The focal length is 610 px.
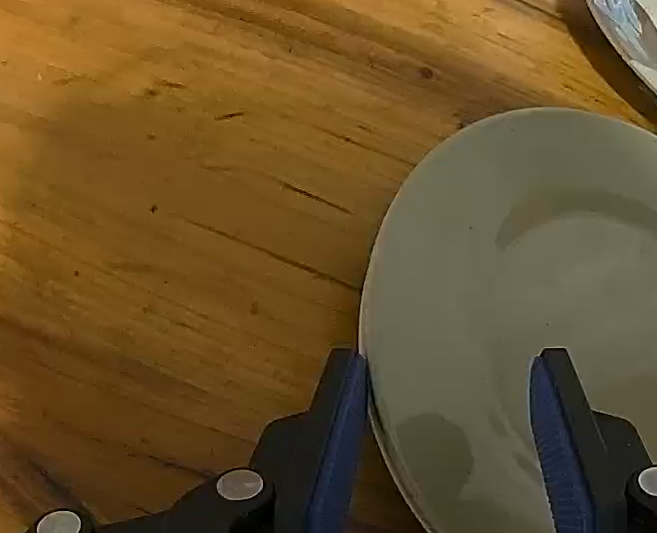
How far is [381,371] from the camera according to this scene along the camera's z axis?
0.121 m

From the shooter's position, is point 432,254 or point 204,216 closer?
point 432,254

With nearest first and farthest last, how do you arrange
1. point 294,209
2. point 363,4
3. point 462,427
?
point 462,427, point 294,209, point 363,4

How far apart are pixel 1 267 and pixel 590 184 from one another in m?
0.167

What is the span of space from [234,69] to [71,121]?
0.055 metres

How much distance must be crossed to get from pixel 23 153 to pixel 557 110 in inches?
6.21

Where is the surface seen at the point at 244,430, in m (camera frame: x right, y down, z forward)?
(-0.021, 0.039, 0.141)

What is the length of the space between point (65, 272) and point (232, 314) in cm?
4.6

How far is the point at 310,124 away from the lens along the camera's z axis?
0.605ft

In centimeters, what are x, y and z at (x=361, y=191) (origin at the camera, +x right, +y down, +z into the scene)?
(1.0, -2.2, 17.6)

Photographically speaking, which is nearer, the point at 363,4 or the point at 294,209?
the point at 294,209

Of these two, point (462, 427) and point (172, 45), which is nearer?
point (462, 427)

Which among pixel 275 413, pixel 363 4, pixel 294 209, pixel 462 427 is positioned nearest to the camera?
pixel 462 427

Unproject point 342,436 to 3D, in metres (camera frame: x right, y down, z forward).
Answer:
(0.002, 0.027, 0.094)

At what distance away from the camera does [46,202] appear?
6.14 inches

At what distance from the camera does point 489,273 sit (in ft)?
0.477

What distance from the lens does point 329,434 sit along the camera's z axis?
9.2cm

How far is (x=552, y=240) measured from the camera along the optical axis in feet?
0.515

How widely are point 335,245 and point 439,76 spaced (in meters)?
0.080

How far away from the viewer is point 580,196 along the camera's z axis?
16.5 centimetres

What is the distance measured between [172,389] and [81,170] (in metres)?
0.067

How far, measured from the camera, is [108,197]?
160 millimetres

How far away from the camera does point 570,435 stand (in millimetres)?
86
